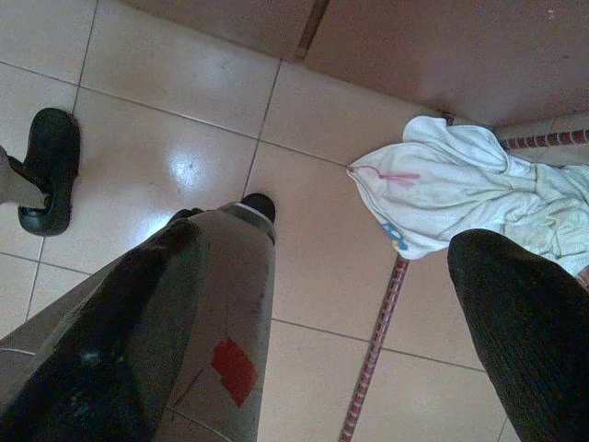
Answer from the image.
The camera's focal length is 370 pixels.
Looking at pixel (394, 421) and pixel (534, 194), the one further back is pixel (394, 421).
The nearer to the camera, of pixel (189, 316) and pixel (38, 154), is pixel (189, 316).
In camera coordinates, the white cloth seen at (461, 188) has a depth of 24.3 inches.
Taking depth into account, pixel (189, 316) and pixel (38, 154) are 24.2 inches apart.
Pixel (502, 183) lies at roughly 24.2 inches from the camera.
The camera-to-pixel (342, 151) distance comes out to 24.5 inches.
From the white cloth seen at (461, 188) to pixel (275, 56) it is 14.7 inches.
